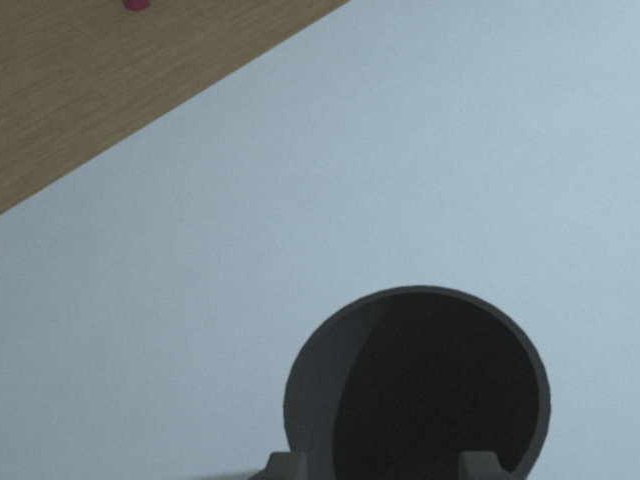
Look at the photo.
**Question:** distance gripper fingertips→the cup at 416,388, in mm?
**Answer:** I'd put it at 97 mm.

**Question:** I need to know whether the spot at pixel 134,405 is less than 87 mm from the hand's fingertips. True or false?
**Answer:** false

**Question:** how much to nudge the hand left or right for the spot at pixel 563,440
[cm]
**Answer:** For the spot at pixel 563,440: 7.7 cm to the right.

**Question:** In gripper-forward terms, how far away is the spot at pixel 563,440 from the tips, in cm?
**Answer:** Approx. 11.3 cm.

